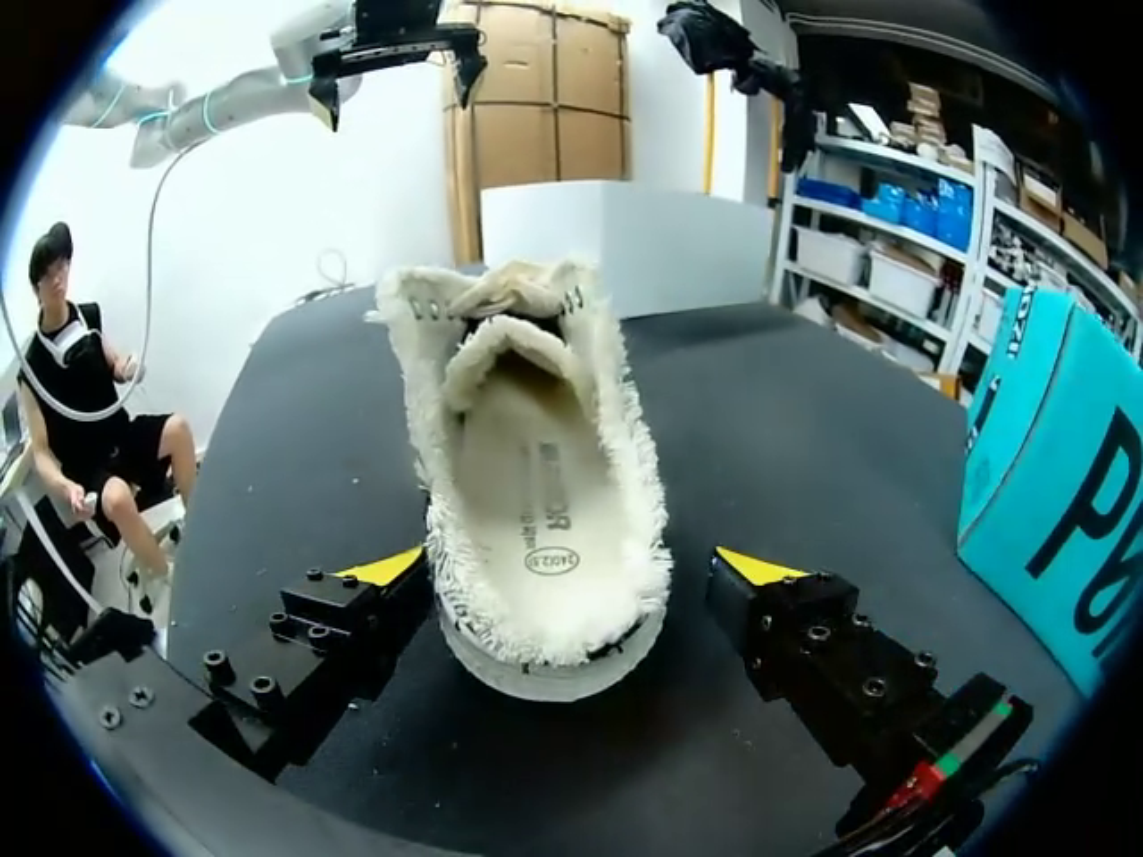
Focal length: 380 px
Width across the shoe, please. (in cm) Number only.
7.1

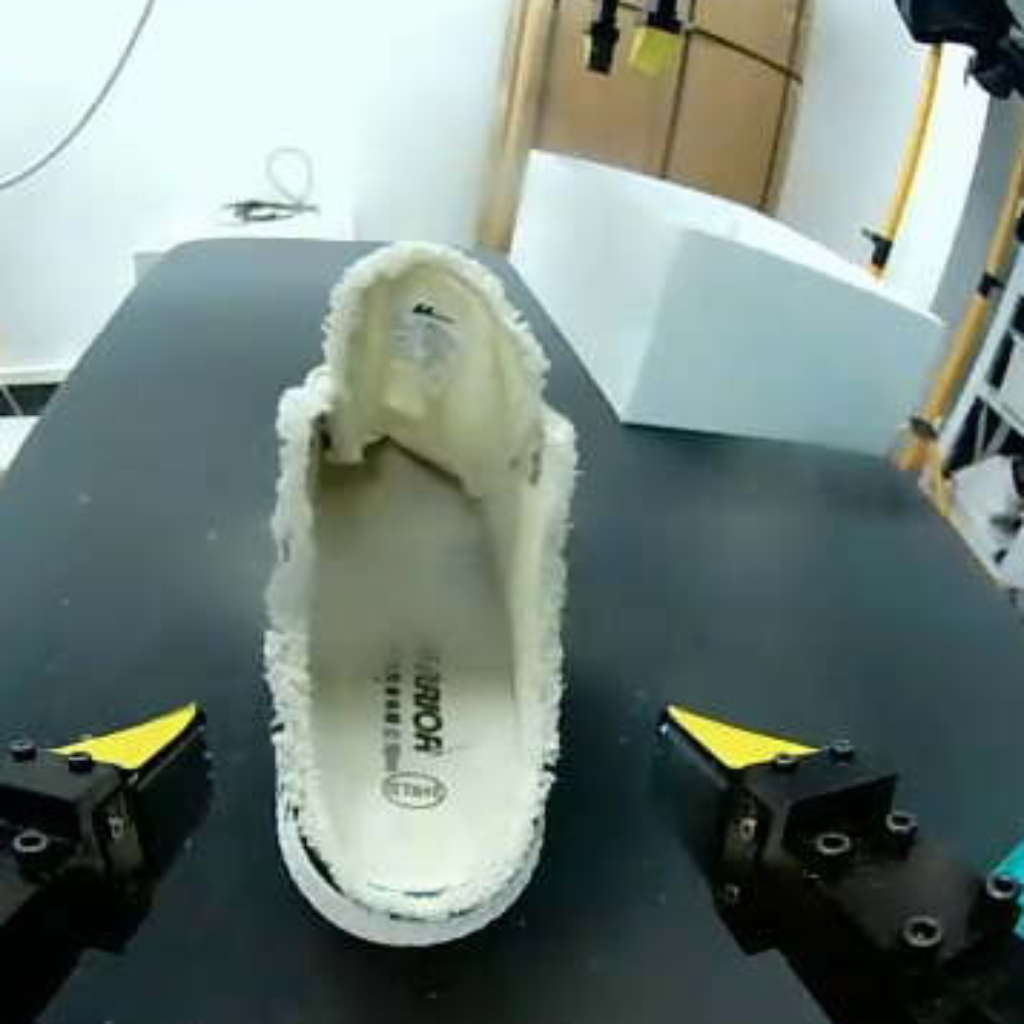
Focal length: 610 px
Width across the sneaker, please. (in cm) Number only.
7.9

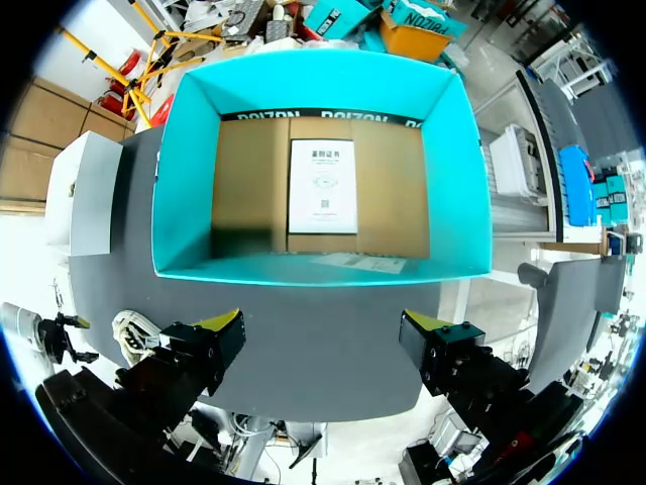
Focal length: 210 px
Width across the white card, please. (in cm) Number only.
10.9

